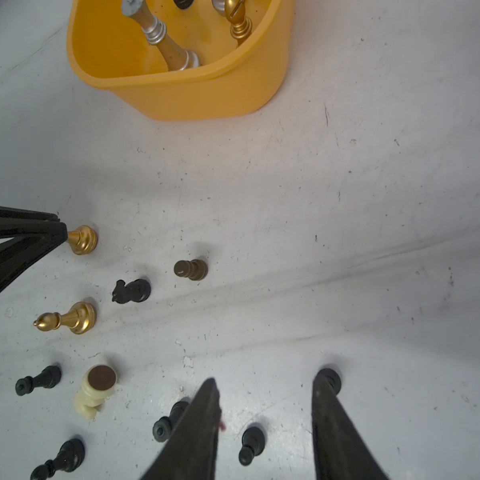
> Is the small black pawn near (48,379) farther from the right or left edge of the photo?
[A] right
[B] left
A
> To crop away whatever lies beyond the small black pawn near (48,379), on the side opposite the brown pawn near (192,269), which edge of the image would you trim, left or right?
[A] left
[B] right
A
